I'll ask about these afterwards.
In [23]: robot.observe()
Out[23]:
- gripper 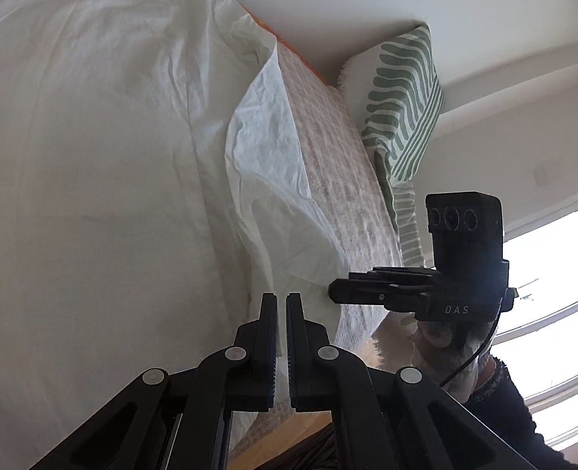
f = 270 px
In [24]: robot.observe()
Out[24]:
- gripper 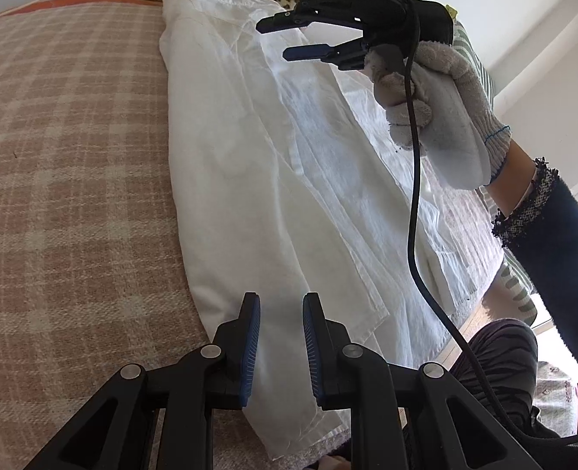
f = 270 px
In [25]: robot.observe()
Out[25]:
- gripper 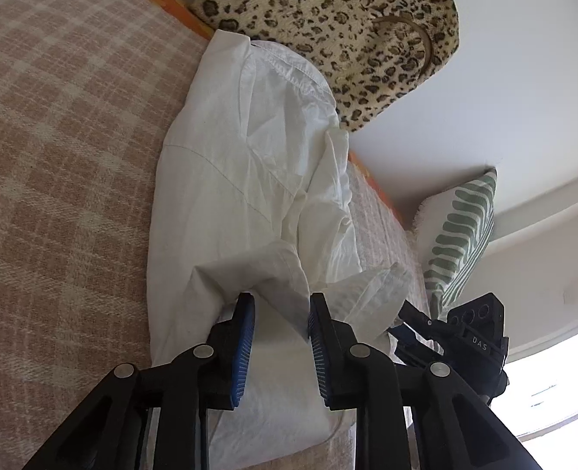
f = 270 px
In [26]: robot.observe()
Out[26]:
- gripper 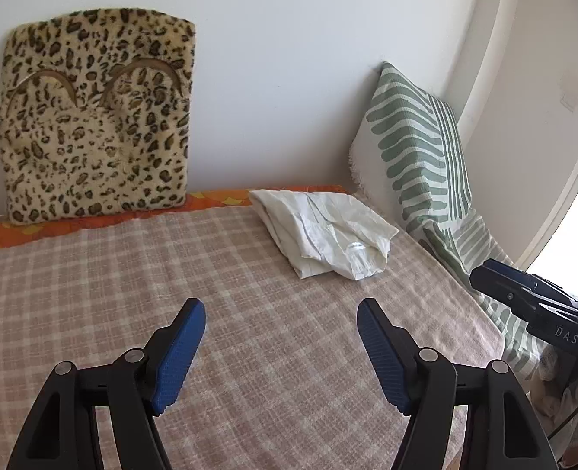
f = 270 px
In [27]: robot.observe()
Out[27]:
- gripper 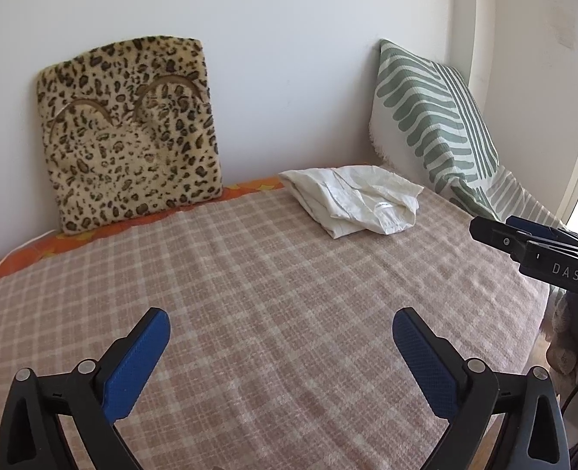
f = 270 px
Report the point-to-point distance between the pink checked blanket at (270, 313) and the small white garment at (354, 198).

0.283 m

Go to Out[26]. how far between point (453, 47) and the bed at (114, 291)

1.345 m

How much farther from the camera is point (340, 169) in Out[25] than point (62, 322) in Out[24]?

0.269 m

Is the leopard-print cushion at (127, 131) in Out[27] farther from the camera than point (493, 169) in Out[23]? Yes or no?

no

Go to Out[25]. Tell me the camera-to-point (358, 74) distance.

0.361 m

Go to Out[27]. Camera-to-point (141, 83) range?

0.376 m

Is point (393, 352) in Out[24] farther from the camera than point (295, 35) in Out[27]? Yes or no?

no

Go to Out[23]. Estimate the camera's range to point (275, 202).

0.197 m

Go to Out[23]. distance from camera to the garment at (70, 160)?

0.100 m

